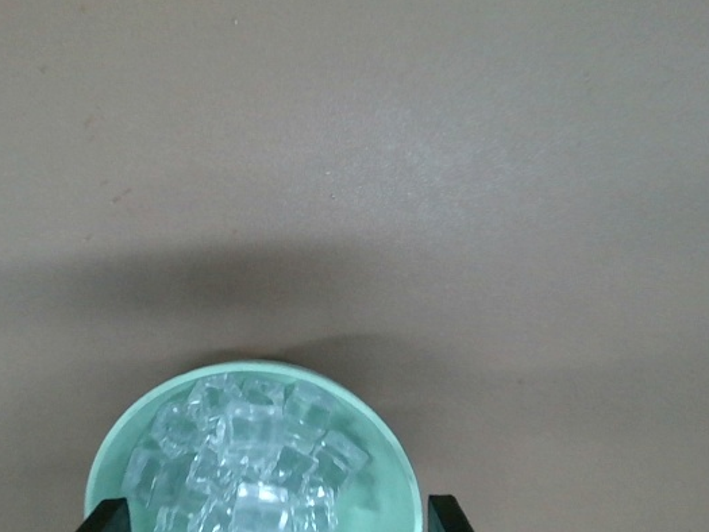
* **ice (x, y):** [246, 490]
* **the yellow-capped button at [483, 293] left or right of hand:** Yellow-capped button not visible.
